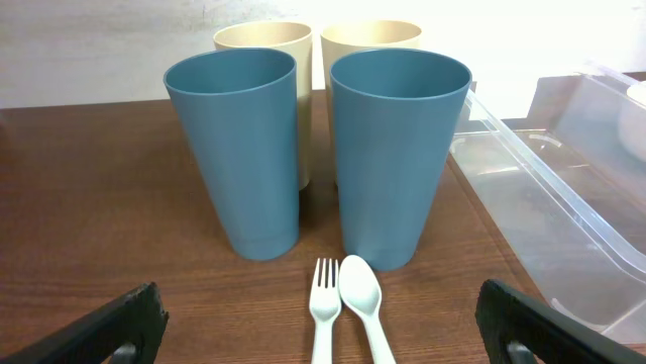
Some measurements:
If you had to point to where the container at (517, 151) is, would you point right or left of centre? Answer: Right.
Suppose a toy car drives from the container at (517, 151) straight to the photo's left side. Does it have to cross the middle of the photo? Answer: Yes.
